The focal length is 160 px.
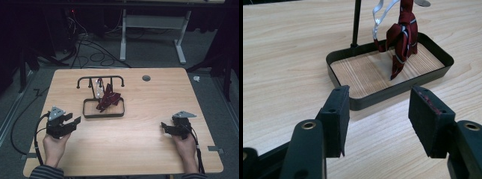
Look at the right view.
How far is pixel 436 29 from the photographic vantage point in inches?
15.06

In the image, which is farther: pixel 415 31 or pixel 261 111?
pixel 415 31

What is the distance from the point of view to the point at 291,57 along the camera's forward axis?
0.279 meters

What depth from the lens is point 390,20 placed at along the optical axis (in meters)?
0.390

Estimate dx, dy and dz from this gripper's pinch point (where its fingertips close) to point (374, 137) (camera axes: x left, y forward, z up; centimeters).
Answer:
(-0.5, 9.5, -5.4)

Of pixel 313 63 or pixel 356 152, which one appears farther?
pixel 313 63

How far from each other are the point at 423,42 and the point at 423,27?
3.50 inches

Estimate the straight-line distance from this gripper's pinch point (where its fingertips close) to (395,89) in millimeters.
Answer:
122

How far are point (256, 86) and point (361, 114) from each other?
15.9 centimetres

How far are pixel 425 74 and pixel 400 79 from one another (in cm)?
3.9

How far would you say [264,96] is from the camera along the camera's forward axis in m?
0.228

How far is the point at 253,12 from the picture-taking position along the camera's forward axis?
0.352 m

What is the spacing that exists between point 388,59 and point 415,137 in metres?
0.141

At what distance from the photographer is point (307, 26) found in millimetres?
339

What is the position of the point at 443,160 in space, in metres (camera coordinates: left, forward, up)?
(-0.100, 0.198, -0.088)

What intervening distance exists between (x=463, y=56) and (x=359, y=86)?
23.7 centimetres

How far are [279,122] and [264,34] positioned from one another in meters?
0.196

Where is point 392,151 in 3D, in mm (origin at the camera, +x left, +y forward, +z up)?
(-37, 200, -77)

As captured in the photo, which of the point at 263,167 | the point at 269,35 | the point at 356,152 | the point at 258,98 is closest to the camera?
the point at 263,167

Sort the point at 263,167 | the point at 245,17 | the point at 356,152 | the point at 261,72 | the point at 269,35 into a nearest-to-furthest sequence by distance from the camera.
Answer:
1. the point at 263,167
2. the point at 356,152
3. the point at 261,72
4. the point at 269,35
5. the point at 245,17

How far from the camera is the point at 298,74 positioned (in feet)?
0.850

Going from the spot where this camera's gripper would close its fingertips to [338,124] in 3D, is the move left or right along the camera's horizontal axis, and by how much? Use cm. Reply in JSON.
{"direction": "left", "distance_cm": 2.2}

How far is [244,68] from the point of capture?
256 millimetres

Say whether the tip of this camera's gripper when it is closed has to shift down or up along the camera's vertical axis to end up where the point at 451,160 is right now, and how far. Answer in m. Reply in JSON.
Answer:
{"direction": "down", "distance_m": 0.023}

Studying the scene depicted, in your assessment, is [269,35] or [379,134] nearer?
[379,134]

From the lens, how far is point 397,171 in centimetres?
18.7

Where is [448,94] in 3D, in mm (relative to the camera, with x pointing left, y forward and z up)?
(-140, 263, -8)
